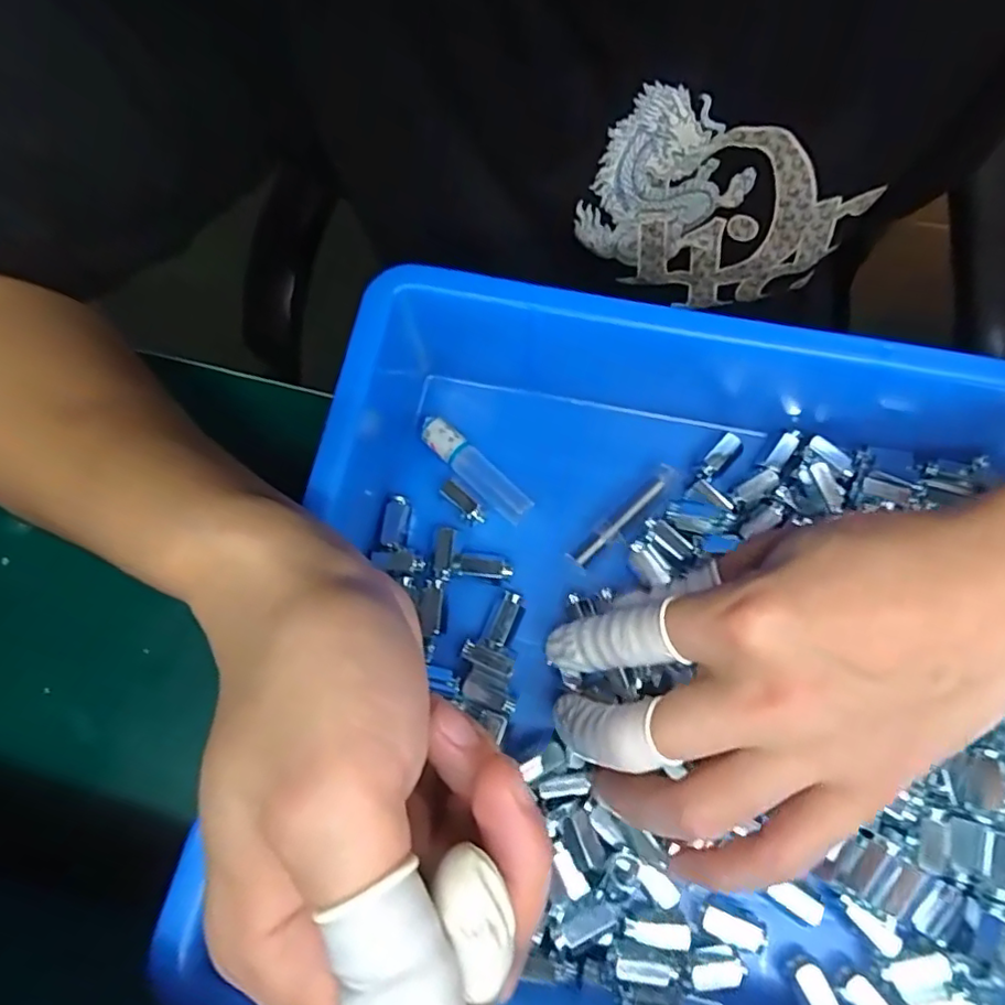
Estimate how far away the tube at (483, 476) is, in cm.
27.2
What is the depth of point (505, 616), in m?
0.251
